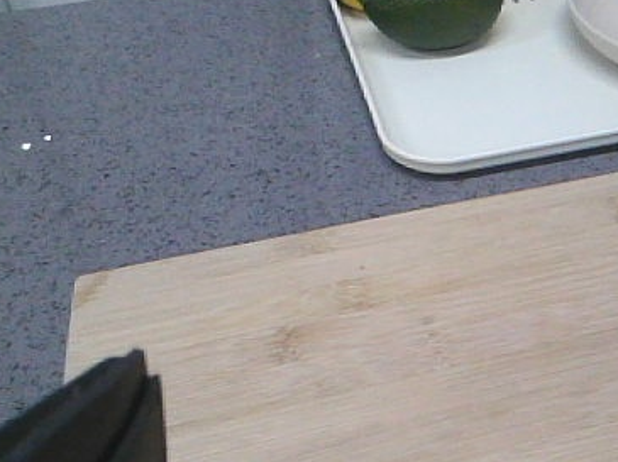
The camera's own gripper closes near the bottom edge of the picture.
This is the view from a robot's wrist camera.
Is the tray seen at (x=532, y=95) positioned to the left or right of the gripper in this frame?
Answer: Measured against the claw, the tray seen at (x=532, y=95) lies right.
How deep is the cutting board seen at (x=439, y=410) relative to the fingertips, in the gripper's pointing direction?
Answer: The forward distance from the fingertips along the approach axis to the cutting board seen at (x=439, y=410) is 14.5 cm.
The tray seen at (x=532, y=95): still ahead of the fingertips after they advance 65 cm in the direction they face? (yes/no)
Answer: no
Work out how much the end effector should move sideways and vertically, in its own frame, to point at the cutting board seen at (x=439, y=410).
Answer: The sideways and vertical offset from the gripper's axis to the cutting board seen at (x=439, y=410) is 0.4 cm to the right and 9.0 cm down.
